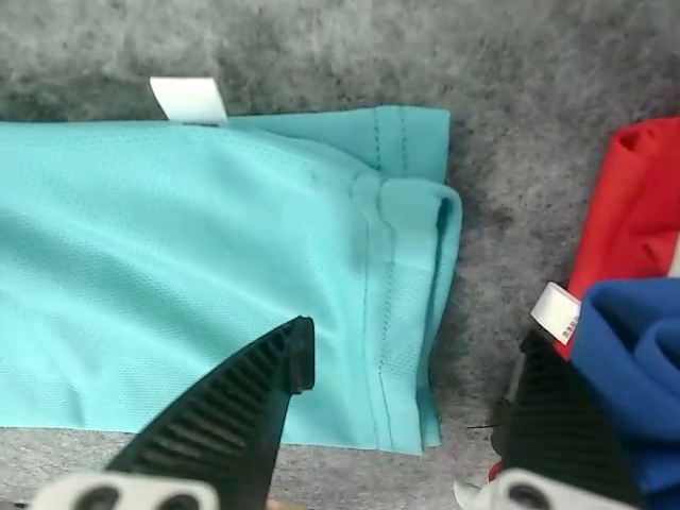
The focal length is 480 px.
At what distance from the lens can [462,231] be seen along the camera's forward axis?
0.481 ft

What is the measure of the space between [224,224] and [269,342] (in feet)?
0.15

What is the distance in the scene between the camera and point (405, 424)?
188mm

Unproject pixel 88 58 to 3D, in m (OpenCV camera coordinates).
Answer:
(-0.066, -0.049, 0.121)

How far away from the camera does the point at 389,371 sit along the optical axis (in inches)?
6.73

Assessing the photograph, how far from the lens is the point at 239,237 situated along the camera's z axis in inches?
5.77

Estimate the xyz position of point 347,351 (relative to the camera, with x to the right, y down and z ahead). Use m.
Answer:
(-0.001, 0.034, 0.172)

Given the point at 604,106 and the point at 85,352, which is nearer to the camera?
the point at 604,106

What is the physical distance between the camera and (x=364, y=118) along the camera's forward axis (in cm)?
12.5

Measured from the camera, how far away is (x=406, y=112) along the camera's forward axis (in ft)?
0.41

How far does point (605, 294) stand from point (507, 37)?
0.207 feet

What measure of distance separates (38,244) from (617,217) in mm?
170

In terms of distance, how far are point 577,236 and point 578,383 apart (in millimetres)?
59

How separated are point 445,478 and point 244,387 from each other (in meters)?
0.17

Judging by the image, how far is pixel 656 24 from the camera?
0.11 metres

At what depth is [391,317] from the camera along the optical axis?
0.517ft

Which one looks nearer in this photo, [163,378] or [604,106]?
[604,106]

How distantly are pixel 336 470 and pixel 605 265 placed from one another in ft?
0.55

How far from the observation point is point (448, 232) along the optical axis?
0.458ft

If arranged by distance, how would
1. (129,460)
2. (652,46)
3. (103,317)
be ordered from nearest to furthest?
(129,460) < (652,46) < (103,317)

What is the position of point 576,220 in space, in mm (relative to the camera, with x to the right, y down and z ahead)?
(67, -10, 142)

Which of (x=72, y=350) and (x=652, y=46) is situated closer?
(x=652, y=46)

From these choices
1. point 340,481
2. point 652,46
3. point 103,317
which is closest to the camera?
point 652,46
